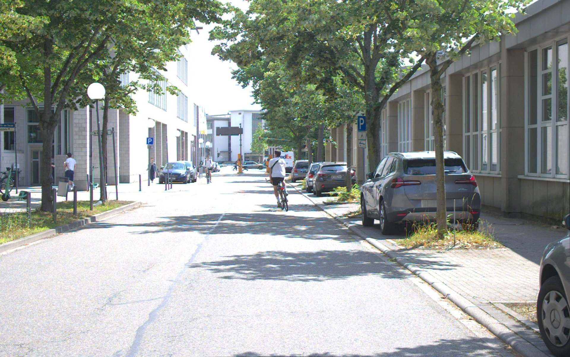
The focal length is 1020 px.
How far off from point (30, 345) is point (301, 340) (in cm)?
226

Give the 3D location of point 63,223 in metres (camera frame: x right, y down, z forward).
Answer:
(-5.09, 1.11, 23.50)

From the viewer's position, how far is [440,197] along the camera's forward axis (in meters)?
19.5

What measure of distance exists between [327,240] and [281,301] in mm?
8320

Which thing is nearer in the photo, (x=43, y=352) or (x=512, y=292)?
(x=43, y=352)

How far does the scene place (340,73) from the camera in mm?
30028

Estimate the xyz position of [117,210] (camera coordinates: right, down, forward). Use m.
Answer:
(-4.86, 1.04, 29.84)

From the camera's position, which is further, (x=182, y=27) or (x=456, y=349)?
(x=182, y=27)

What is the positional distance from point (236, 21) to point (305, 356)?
20164 millimetres

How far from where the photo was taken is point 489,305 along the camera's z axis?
1031cm

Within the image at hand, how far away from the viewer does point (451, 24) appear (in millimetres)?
15942

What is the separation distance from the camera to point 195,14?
28.1m

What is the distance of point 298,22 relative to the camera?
81.7ft

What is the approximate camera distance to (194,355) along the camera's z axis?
26.1 feet

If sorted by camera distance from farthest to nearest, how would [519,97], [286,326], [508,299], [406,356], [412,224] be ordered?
[519,97]
[412,224]
[508,299]
[286,326]
[406,356]

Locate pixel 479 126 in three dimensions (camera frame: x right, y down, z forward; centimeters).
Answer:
(601, -148, 3121)

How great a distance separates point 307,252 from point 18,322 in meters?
7.84

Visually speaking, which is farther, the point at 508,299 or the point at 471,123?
the point at 471,123

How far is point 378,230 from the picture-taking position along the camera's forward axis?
21.5 metres

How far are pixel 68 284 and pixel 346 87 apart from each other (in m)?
18.8

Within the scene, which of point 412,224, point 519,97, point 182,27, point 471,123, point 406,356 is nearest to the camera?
point 406,356

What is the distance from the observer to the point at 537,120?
2488 centimetres

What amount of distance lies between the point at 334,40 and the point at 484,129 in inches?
246
